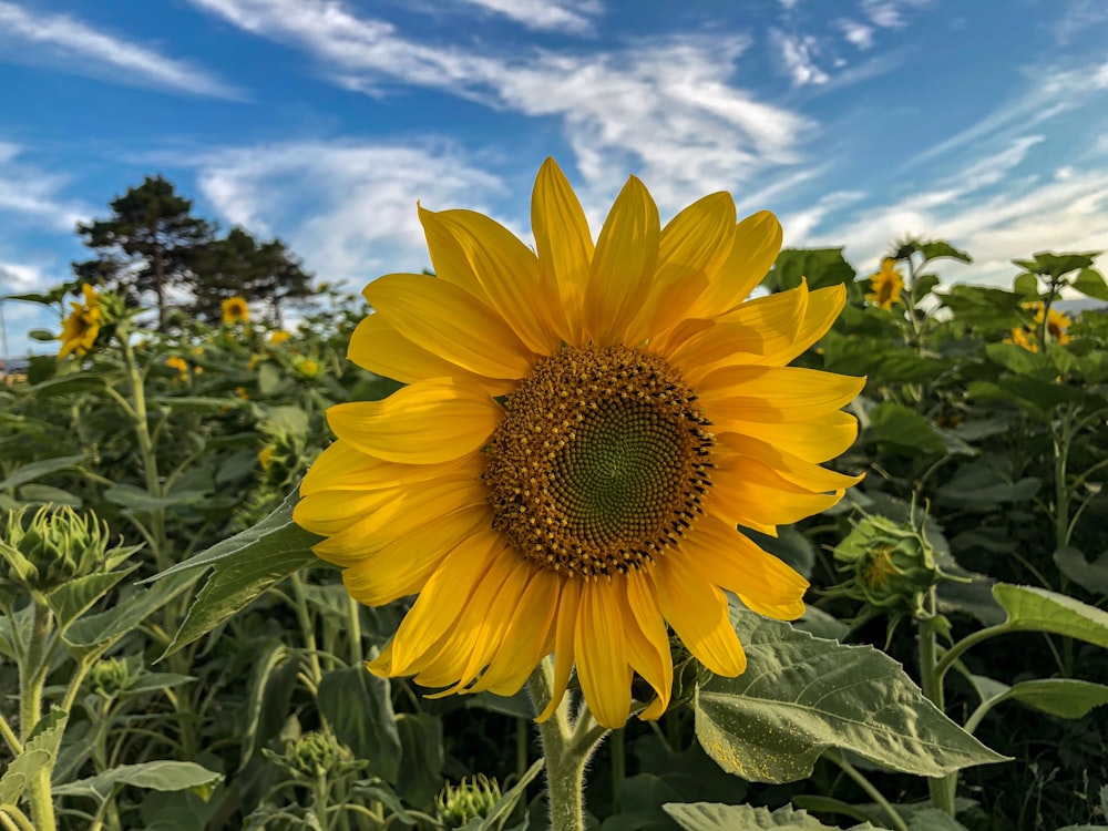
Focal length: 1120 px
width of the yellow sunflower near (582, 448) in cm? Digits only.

18.7

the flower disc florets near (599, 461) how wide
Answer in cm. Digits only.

8.3

